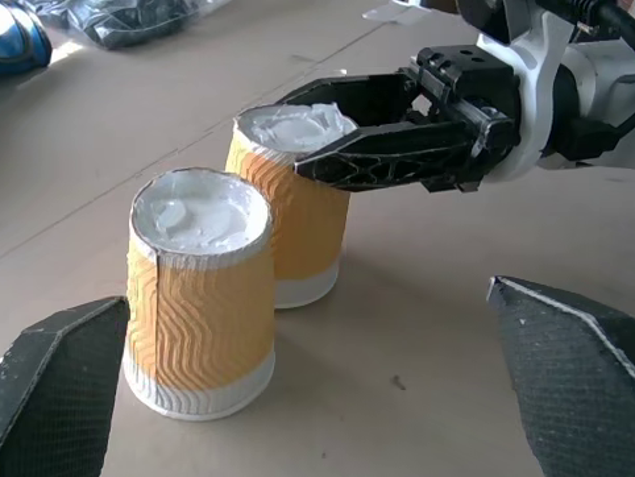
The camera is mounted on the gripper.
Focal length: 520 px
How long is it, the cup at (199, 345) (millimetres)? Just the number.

103

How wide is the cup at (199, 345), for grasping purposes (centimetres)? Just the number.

5.6

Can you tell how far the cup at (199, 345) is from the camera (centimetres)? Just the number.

20.0

